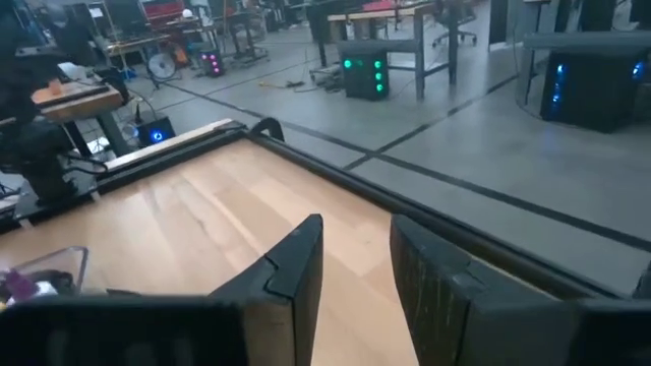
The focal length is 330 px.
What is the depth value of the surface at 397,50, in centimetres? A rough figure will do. 336
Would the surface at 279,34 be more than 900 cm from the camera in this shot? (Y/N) N
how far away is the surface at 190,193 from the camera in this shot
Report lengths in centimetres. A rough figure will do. 56
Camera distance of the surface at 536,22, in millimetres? 2944
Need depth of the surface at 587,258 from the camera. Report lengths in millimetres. 1338
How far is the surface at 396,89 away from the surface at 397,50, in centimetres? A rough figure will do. 53
